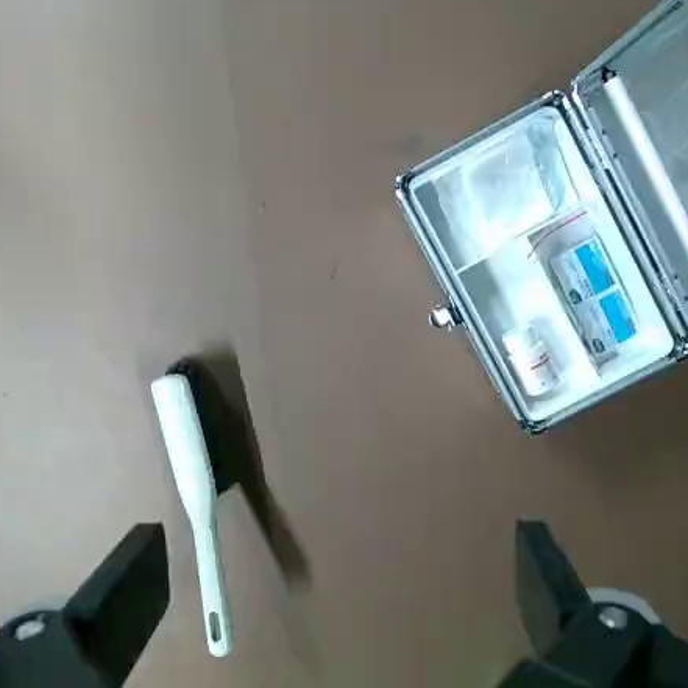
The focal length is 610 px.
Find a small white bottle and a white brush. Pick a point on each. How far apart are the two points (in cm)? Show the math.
Small white bottle: pixel (528, 351), depth ~ 52.5 cm
White brush: pixel (170, 390), depth ~ 60.1 cm
Difference across the image ~ 34.0 cm
Depth difference = 60.1 - 52.5 = 7.6 cm
Total distance = sqrt(difference across the image**2 + depth difference**2) = sqrt(34.0**2 + 7.6**2) = 34.8 cm
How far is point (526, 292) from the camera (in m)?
0.534
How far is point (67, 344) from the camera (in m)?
0.643
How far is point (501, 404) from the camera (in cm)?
63.2
